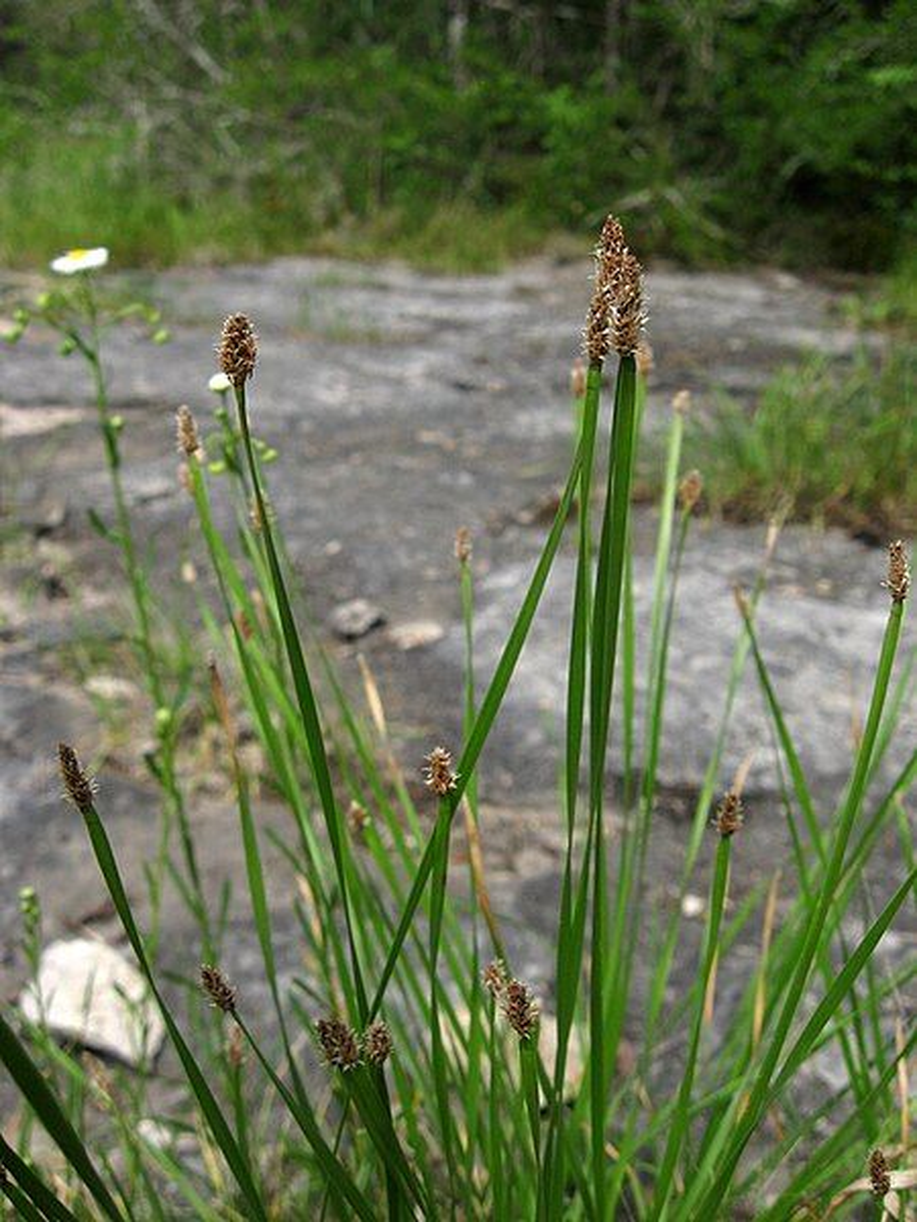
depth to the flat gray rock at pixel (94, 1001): 98.7 centimeters
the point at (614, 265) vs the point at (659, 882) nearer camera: the point at (614, 265)
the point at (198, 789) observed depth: 120.2 centimeters
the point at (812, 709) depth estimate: 123.9 centimeters
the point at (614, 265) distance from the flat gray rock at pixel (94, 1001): 62.5 centimeters
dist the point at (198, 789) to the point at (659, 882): 30.2 centimeters
